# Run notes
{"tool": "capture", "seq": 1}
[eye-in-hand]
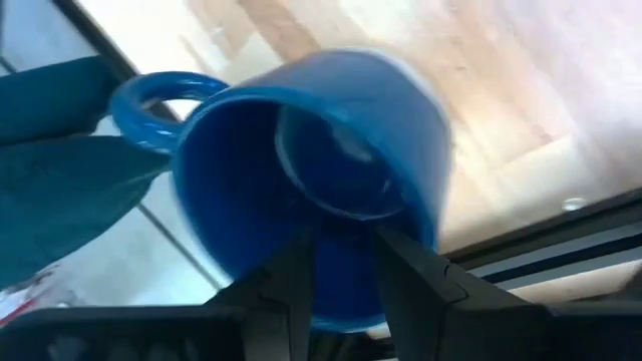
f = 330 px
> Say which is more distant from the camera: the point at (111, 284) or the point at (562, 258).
The point at (111, 284).
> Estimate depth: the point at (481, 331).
0.050 meters.
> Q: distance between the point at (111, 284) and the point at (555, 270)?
3.008 meters.
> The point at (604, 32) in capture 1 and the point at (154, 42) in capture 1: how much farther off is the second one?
0.090 meters.
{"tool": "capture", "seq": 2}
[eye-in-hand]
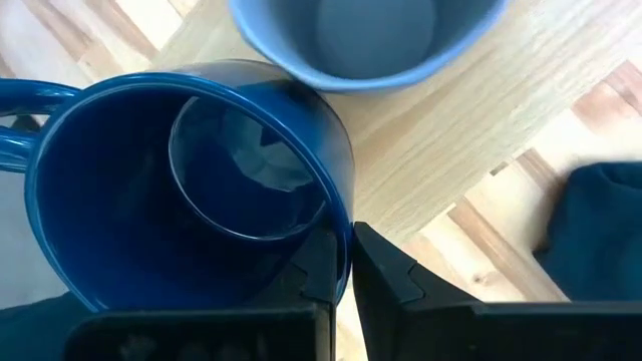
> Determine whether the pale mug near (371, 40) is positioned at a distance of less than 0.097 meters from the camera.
No.
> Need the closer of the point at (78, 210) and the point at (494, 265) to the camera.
The point at (78, 210).
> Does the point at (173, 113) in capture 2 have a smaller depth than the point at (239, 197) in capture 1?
Yes.
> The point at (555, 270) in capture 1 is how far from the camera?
0.158 meters.
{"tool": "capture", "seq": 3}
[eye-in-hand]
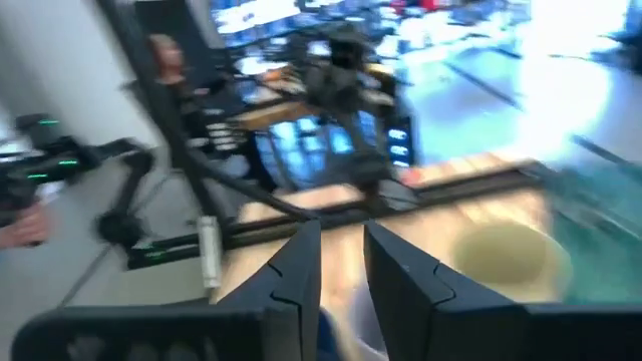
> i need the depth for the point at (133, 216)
0.809 meters.
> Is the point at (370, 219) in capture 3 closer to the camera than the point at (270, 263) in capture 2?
No.
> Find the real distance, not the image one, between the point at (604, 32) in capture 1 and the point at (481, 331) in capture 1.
0.138 meters.
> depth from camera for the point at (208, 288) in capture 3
0.701 meters.
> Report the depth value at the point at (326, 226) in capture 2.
0.101 meters.
